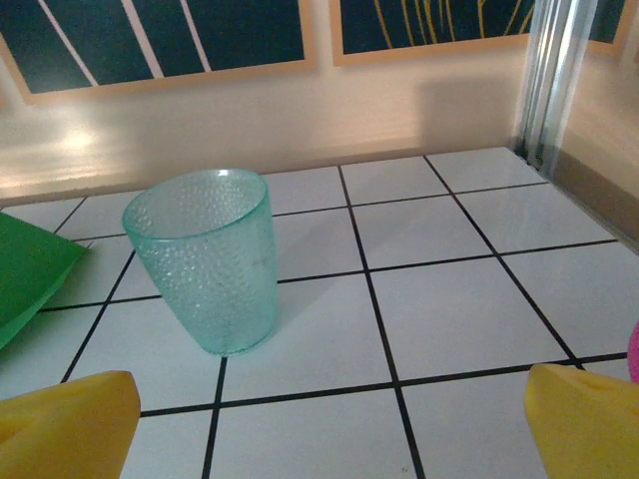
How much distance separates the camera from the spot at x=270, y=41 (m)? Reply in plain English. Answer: In this image, the depth of the spot at x=270, y=41 is roughly 0.422 m.
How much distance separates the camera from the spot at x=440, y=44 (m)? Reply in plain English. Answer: In this image, the depth of the spot at x=440, y=44 is roughly 0.433 m.
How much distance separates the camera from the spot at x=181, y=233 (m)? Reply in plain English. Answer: In this image, the depth of the spot at x=181, y=233 is roughly 0.240 m.
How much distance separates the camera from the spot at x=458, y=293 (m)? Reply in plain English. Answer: In this image, the depth of the spot at x=458, y=293 is roughly 0.271 m.
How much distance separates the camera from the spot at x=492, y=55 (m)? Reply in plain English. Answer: In this image, the depth of the spot at x=492, y=55 is roughly 0.442 m.
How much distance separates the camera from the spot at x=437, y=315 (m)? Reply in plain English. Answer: In this image, the depth of the spot at x=437, y=315 is roughly 0.257 m.
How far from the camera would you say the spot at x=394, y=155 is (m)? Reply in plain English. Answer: The range from the camera to the spot at x=394, y=155 is 0.493 m.
